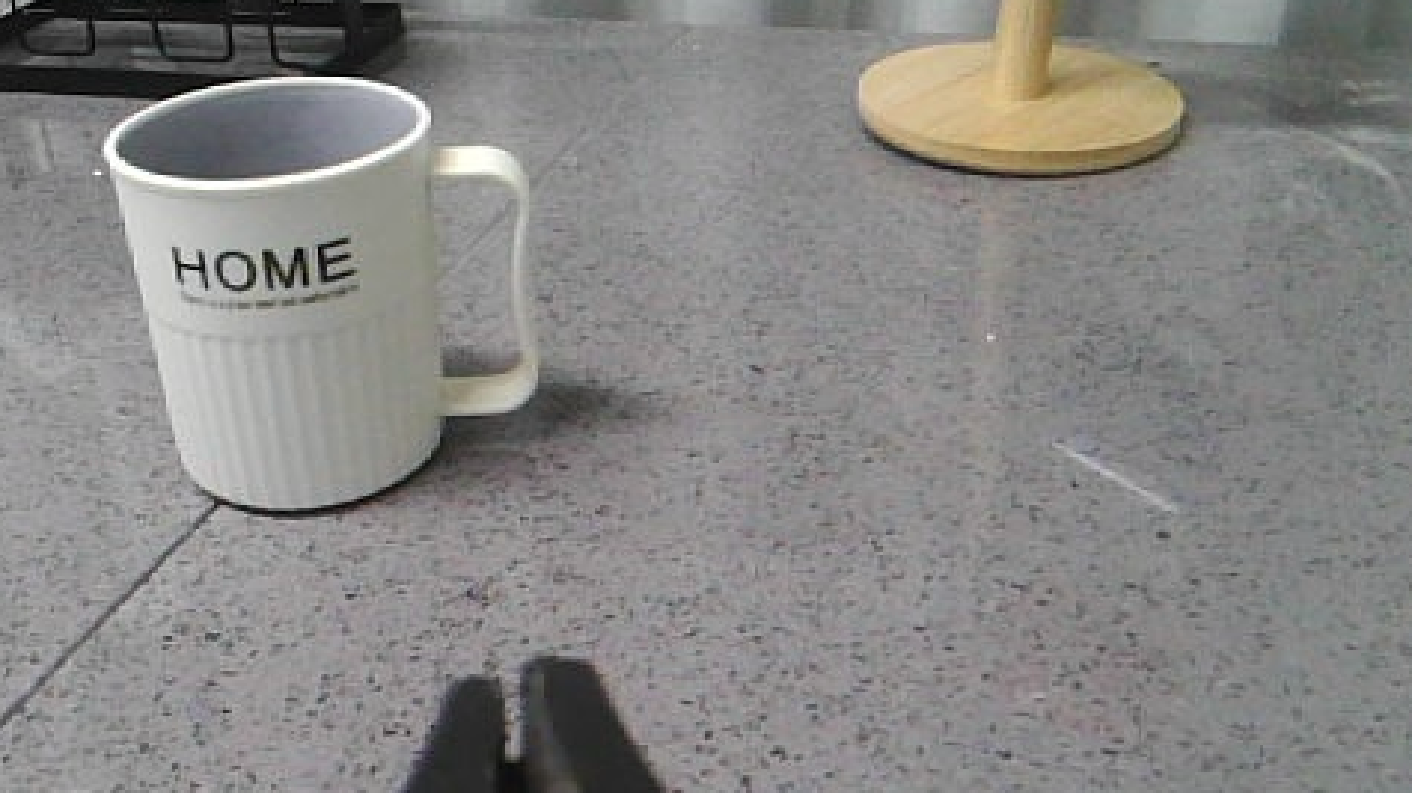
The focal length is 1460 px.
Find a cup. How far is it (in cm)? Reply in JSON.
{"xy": [277, 197], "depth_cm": 34.4}
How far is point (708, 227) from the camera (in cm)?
54.3
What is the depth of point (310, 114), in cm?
40.4
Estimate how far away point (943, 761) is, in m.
0.301
